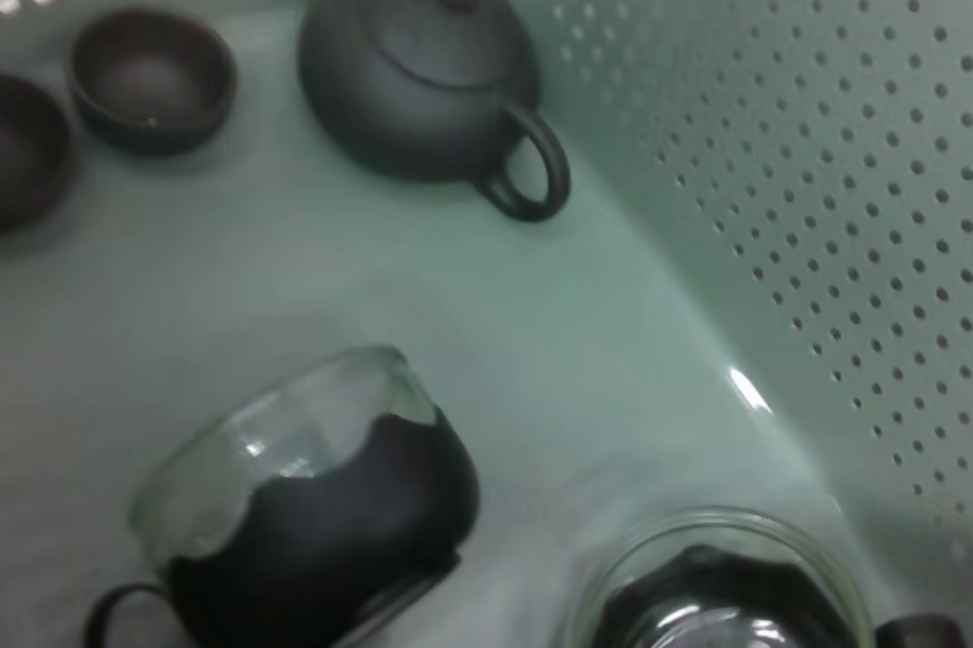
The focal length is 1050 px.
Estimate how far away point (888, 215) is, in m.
0.291
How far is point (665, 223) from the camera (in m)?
0.363
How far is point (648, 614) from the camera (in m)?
0.283
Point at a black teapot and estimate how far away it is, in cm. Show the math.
Location: (418, 61)
Edges: (307, 17), (549, 127)
Size in pixels = √((549 − 307)² + (127 − 17)²) = 266 px
Real size ≈ 8.4 cm
Distance from the camera = focal length × real size ÷ size in pixels = 1050 × 8.4 ÷ 266 = 33.2 cm
